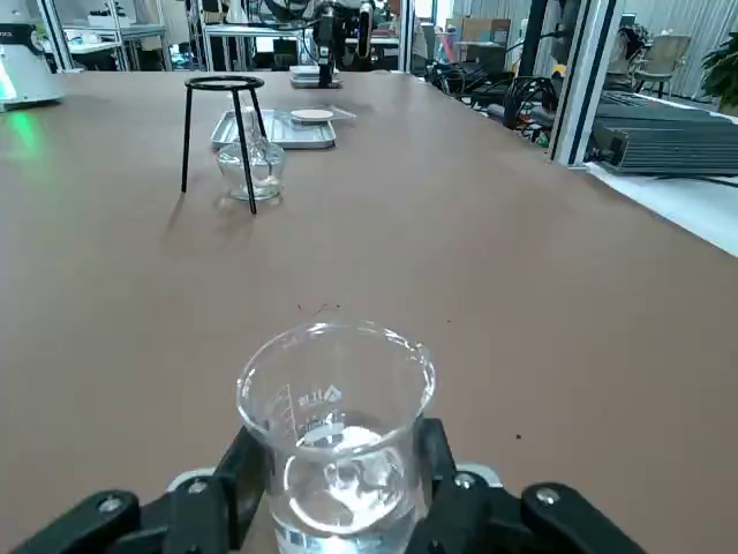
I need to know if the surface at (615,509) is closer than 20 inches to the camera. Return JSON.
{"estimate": true}
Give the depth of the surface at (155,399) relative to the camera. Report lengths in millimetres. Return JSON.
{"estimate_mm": 250}
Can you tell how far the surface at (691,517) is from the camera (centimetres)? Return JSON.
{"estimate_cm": 20.0}
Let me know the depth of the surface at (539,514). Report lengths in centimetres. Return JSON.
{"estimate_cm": 9.3}
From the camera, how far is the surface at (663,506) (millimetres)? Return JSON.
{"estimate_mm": 204}
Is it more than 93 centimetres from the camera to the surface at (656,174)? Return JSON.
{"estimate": false}
